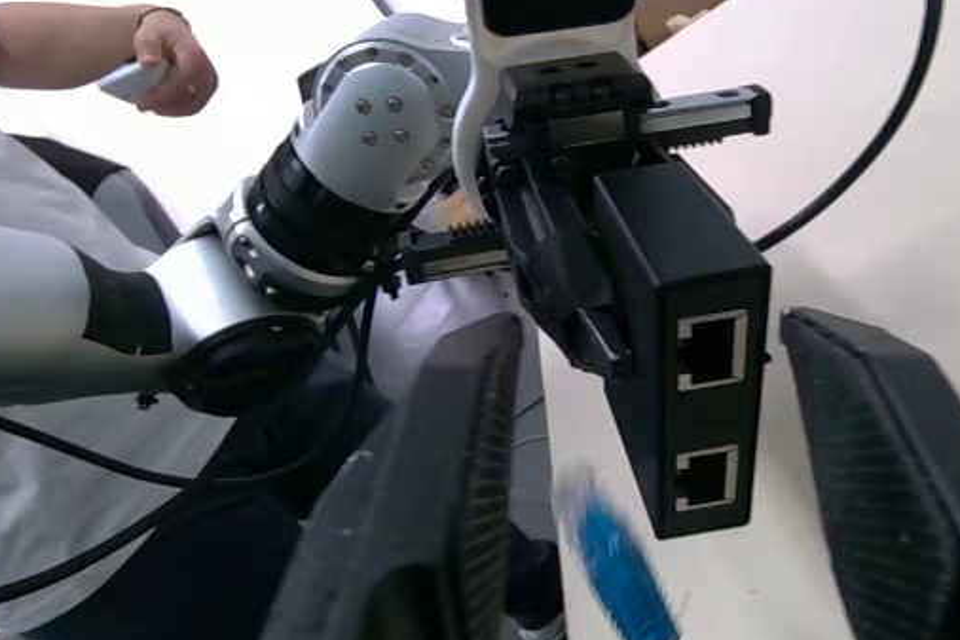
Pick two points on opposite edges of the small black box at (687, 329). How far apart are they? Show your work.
Actual span ≈ 7.2 cm
Edges: (676, 161), (702, 531)
Span in the image = √((702 - 676)² + (531 - 161)²) = 371 px
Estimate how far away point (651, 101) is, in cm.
17.5
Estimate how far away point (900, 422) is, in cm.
6.9
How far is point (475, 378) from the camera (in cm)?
7.7
